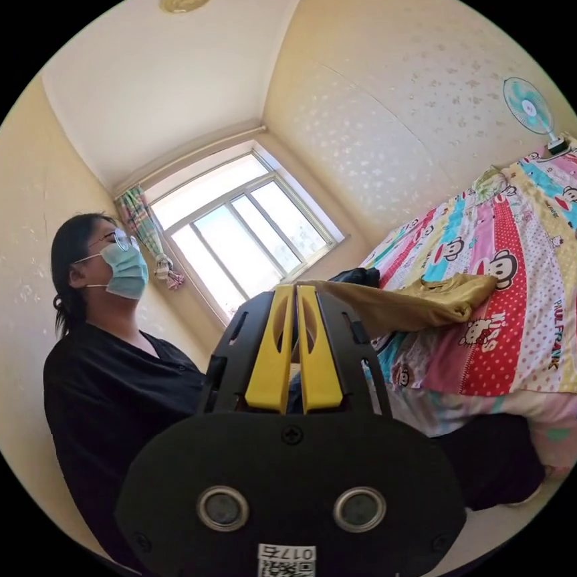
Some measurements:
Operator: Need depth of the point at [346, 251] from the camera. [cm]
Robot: 219.0cm.
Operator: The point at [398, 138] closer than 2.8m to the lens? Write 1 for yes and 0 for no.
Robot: 1
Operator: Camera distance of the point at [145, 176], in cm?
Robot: 175.3cm.
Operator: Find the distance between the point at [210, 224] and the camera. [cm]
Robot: 217.6cm.
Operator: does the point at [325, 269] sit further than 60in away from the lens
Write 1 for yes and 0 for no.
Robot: 1
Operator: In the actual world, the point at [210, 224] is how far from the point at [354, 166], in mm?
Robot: 1858mm.
